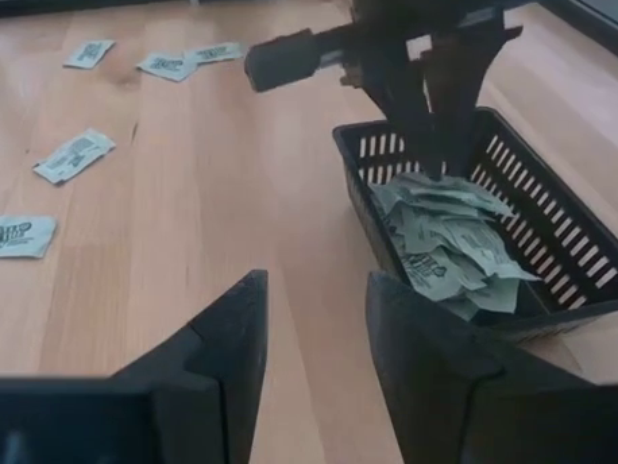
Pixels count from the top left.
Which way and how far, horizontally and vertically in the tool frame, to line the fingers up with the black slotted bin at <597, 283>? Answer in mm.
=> It's 151 millimetres right and 50 millimetres down.
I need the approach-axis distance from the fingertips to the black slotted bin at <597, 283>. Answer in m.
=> 0.099 metres forward.
